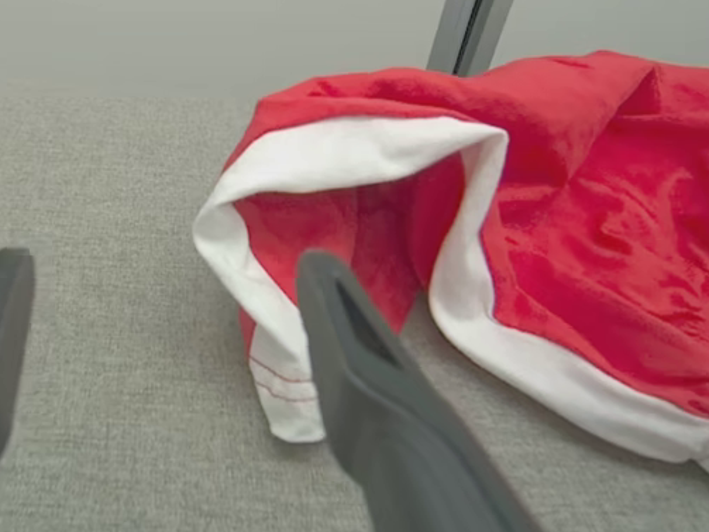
(1) Please report the distance between the lens and pixel [140, 336]. Report lengths in meters. Reply in plain English.
Solution: 0.217 m.
(2) Please report the distance between the lens and pixel [128, 421]. Report lengths in meters. Reply in plain English.
Solution: 0.192 m.
(3) Please report the distance between the lens and pixel [193, 370]. Report lengths in meters. Reply in plain English.
Solution: 0.212 m.
(4) Please report the distance between the lens and pixel [117, 277]. Report lengths in meters. Reply in plain English.
Solution: 0.237 m.
(5) Please report the distance between the lens and pixel [513, 360]. Report lengths in meters. Reply in plain English.
Solution: 0.228 m.
(6) Please report the distance between the lens and pixel [654, 340]. Report lengths in meters. Reply in plain English.
Solution: 0.223 m.
(7) How far away from the viewer does pixel [616, 400] sit, in meters? Reply in plain English.
Solution: Looks like 0.215 m.
